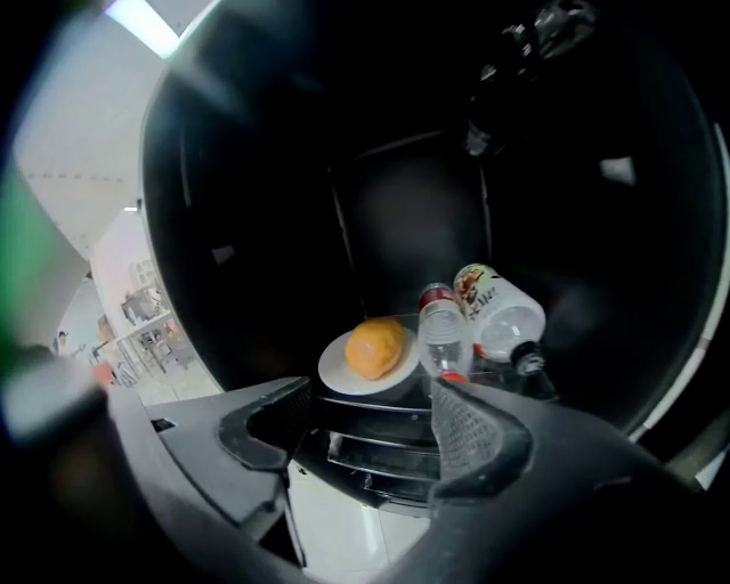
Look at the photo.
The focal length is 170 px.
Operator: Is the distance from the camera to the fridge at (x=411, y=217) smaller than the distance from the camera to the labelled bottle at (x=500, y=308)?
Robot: no
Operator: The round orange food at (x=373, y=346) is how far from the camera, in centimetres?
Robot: 19.4 cm
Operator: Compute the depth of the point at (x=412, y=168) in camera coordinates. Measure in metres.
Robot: 0.267 m
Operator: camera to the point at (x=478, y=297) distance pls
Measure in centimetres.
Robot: 19.7 cm
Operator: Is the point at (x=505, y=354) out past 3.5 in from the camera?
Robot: yes
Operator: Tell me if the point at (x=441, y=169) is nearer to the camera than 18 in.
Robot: yes
